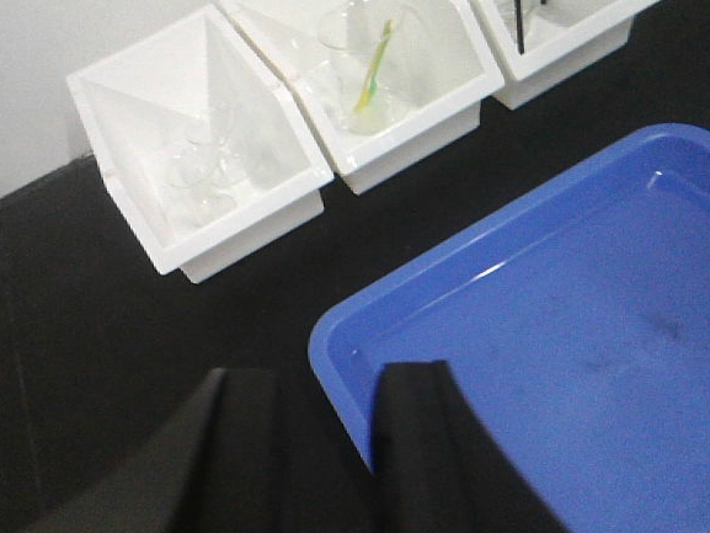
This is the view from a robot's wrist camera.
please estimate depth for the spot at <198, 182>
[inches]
About 22.2 inches
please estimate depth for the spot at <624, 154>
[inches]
About 17.9 inches
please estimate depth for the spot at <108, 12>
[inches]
About 23.1 inches
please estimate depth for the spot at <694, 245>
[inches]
About 16.9 inches
